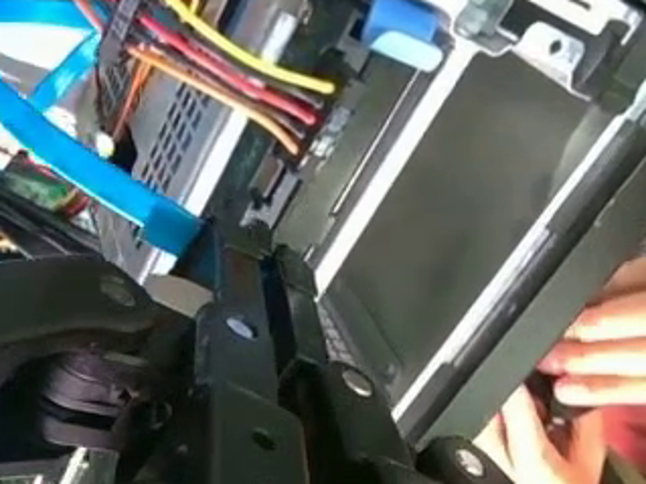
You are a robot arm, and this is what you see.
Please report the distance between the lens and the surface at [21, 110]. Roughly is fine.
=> Approx. 6 in.
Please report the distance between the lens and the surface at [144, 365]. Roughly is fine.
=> Approx. 4 in.
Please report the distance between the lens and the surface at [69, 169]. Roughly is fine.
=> Approx. 6 in.
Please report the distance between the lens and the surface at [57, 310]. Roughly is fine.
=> Approx. 4 in.
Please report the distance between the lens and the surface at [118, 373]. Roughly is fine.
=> Approx. 4 in.
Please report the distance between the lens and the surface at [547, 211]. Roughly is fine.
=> Approx. 8 in.
